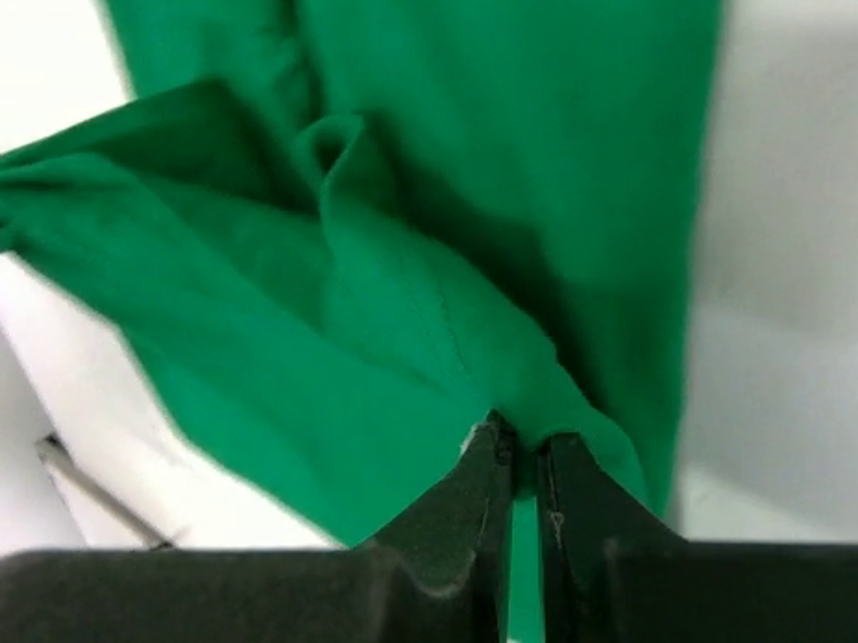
forward reach from the jaw tips to the green cloth at pixel (x=391, y=85) = 7.1 centimetres
left or right from the jaws to the green cloth at pixel (x=391, y=85) = left
